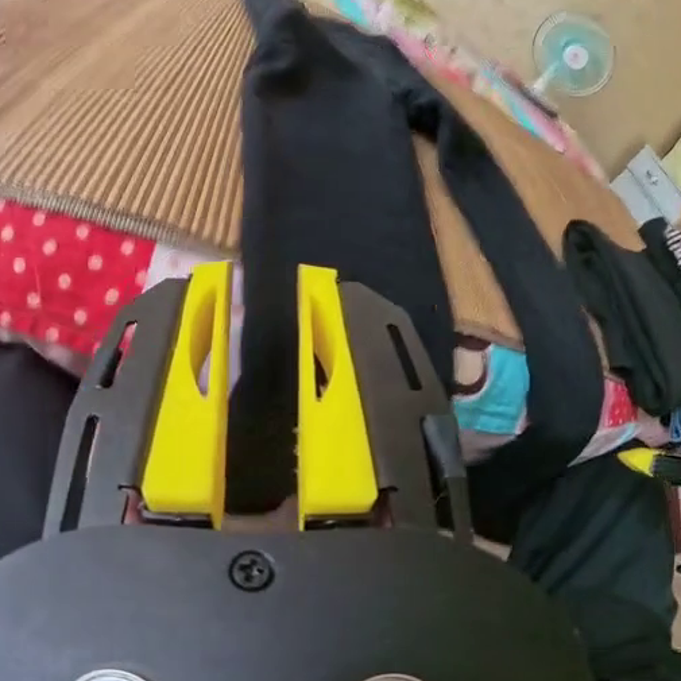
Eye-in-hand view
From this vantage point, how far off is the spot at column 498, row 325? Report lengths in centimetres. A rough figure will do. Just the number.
50
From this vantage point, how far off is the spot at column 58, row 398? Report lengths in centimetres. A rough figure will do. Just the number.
26
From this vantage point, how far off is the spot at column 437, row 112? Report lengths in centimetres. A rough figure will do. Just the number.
59
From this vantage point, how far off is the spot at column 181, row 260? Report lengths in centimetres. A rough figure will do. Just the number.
31
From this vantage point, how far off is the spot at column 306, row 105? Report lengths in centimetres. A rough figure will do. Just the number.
45
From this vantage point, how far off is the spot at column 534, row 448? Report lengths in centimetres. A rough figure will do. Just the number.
53
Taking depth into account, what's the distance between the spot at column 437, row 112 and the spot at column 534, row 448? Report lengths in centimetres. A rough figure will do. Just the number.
57
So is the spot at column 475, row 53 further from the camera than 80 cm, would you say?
yep
